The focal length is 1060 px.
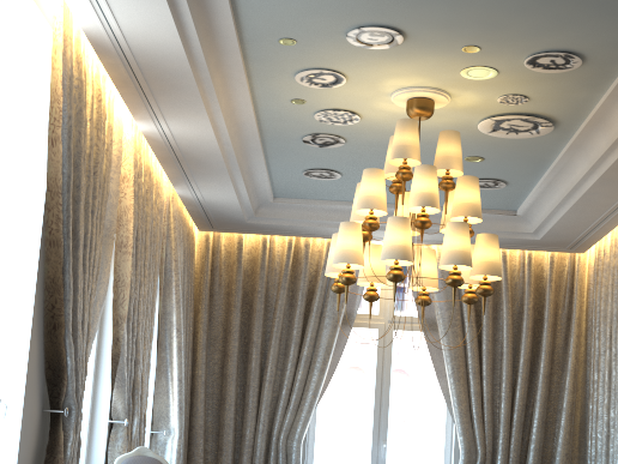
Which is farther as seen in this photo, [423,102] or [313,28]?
[423,102]

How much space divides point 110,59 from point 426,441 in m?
13.7

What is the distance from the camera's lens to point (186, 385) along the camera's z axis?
12956 mm

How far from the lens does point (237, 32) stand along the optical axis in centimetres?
800

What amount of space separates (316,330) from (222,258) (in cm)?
161

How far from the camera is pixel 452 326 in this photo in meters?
13.5

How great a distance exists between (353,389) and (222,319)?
694 cm

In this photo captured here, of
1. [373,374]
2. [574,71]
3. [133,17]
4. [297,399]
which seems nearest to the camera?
[133,17]

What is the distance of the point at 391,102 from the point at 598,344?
5.23 m

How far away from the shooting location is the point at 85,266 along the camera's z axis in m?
7.95

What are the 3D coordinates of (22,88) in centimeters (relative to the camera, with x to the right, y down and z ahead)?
(-207, -103, 762)

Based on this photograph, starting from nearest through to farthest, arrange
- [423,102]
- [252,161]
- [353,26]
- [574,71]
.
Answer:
[353,26]
[574,71]
[423,102]
[252,161]

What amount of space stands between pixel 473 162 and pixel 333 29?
3.54 meters

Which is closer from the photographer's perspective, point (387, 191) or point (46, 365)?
point (46, 365)

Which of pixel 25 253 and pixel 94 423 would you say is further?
pixel 94 423

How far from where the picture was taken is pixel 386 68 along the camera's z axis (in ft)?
28.0

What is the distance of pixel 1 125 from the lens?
7567 mm

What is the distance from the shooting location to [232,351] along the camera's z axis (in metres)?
13.5

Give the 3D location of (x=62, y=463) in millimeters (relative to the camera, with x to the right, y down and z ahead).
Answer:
(-1768, 1659, 7468)

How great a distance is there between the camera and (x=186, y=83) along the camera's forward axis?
836 centimetres

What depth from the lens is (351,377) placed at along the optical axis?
20294mm

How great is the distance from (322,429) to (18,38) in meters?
13.7

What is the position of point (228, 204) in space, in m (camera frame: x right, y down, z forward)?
(-0.94, -0.32, 12.31)
